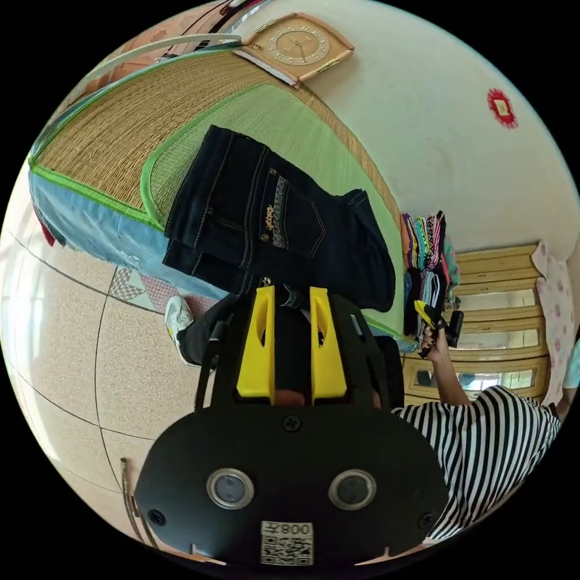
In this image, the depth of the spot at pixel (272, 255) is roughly 25.4 cm.
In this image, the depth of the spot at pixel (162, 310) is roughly 59.4 cm.
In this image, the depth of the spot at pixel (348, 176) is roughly 55.9 cm.
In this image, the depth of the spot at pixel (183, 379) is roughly 64.2 cm.
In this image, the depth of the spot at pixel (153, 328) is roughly 56.7 cm.
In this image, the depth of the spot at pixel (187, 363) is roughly 59.2 cm.
